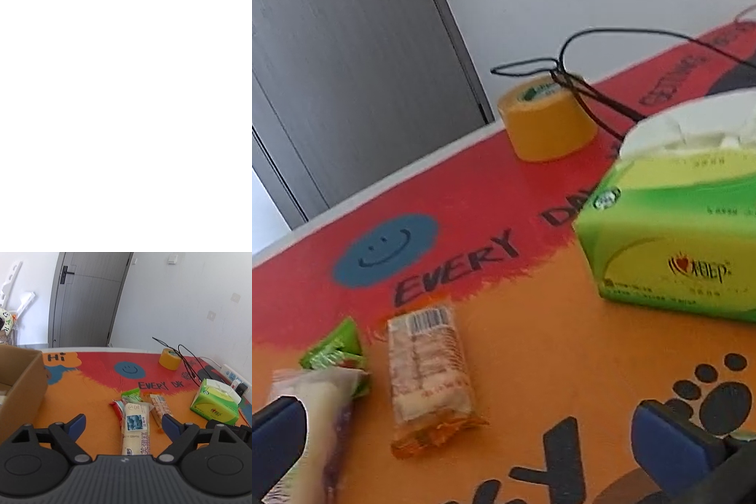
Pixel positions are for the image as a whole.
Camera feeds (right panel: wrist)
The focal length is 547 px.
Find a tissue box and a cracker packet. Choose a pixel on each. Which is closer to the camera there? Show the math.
Tissue box: at (720, 228), depth ~ 21.5 cm
Cracker packet: at (432, 377), depth ~ 27.1 cm
Compare the depths: 21.5 < 27.1
Closer to the camera: tissue box
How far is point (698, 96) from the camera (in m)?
0.452
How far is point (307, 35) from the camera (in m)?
1.699
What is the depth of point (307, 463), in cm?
24.2
